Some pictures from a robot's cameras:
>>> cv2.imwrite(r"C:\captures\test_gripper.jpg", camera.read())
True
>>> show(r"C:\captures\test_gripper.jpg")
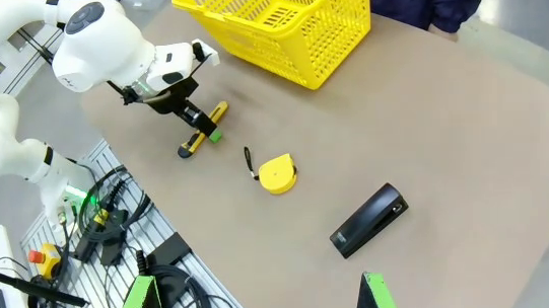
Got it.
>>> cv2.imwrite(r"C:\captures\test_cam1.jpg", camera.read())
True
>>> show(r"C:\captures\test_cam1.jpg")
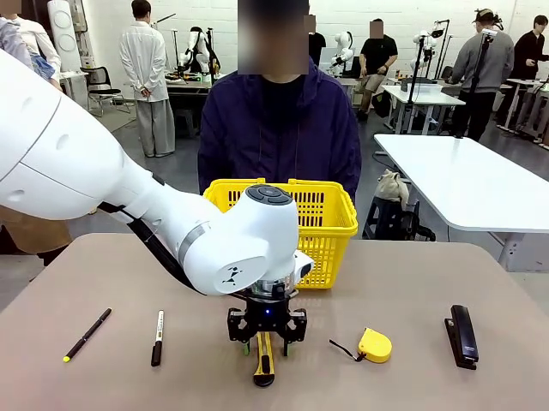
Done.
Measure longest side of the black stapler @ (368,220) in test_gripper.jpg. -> ~11.2 cm
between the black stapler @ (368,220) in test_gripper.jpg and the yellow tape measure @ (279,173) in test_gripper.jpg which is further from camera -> The yellow tape measure
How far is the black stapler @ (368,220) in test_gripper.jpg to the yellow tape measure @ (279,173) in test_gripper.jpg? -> ~17.5 cm
